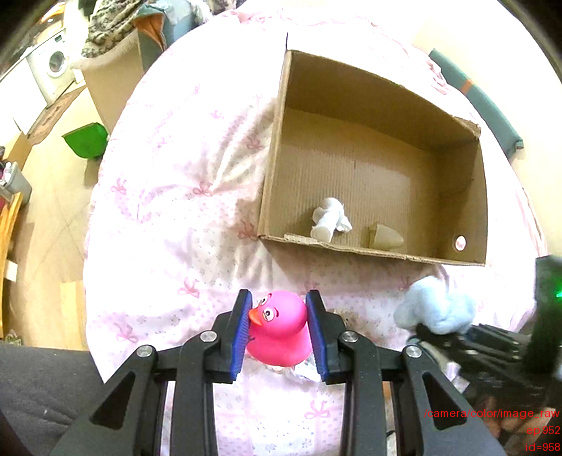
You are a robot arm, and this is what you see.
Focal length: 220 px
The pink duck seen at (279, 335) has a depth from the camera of 103 millimetres.
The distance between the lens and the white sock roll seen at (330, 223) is 201 millimetres.
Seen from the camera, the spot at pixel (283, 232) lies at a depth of 241 millimetres.
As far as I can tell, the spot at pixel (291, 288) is 217 millimetres from the camera.
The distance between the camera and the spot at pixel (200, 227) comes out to 214 millimetres.
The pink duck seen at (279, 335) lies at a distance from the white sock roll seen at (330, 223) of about 126 millimetres.
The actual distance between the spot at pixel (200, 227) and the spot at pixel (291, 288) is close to 114 millimetres.
